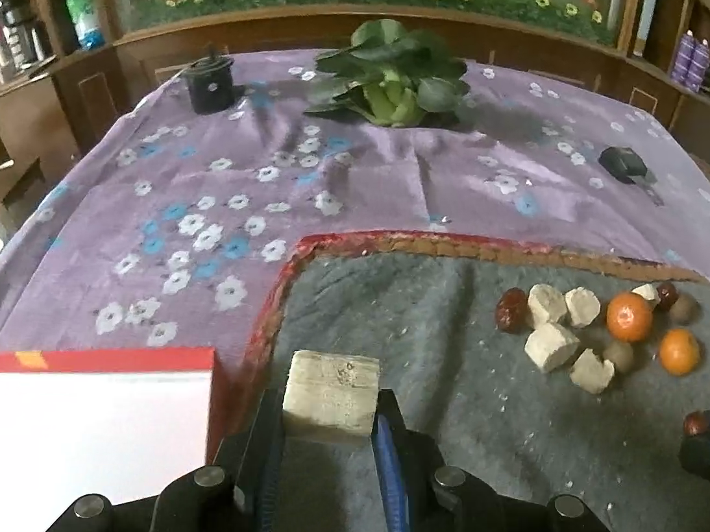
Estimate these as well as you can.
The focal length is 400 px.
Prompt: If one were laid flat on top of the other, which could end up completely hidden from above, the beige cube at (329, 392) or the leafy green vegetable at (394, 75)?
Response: the beige cube

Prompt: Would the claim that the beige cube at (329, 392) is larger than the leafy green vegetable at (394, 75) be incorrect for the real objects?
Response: yes

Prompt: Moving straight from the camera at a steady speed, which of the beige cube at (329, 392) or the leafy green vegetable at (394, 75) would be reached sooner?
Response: the beige cube

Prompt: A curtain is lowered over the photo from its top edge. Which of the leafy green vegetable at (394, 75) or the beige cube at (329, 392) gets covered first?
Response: the leafy green vegetable

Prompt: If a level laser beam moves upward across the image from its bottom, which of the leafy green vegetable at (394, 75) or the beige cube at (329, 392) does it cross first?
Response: the beige cube

